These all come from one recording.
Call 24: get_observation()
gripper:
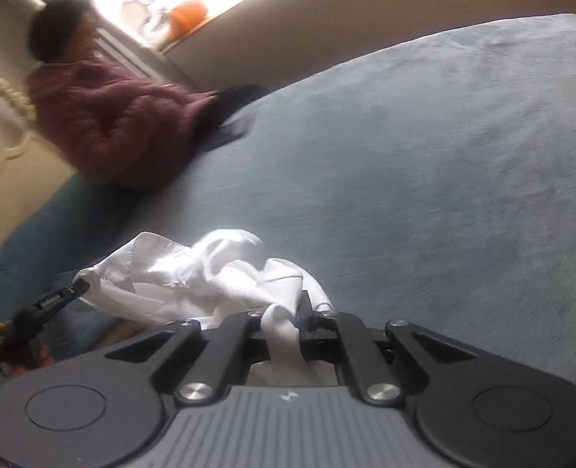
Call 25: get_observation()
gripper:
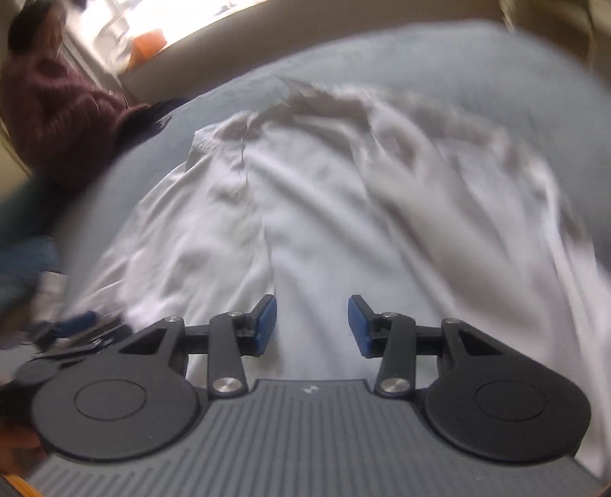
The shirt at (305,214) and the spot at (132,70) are 165.6 cm apart.
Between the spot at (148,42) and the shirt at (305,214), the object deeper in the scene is the spot at (148,42).
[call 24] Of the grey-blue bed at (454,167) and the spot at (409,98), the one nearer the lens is the grey-blue bed at (454,167).
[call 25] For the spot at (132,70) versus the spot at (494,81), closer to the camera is the spot at (494,81).
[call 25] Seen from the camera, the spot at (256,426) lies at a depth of 4.7 cm.
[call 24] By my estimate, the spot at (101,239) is 90.4 cm from the camera.
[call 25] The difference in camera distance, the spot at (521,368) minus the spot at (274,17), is -91.2 cm.
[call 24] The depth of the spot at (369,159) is 49.5 cm.
